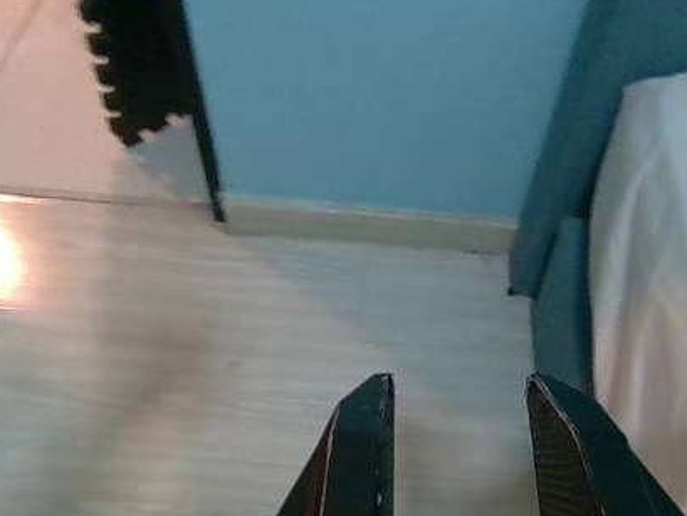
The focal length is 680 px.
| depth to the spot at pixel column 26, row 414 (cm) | 89.1 |
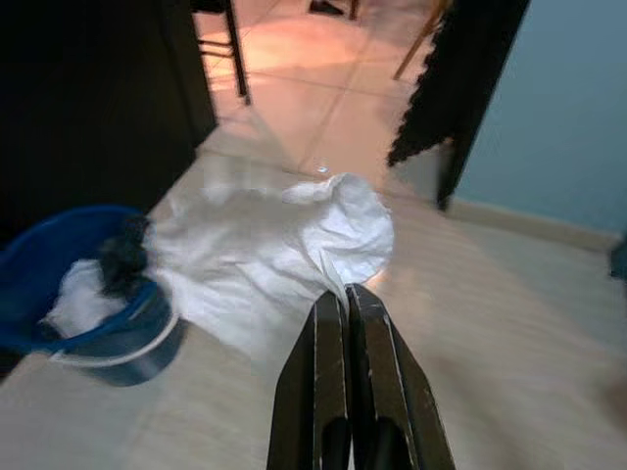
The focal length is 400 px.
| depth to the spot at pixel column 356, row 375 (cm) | 7.4 |
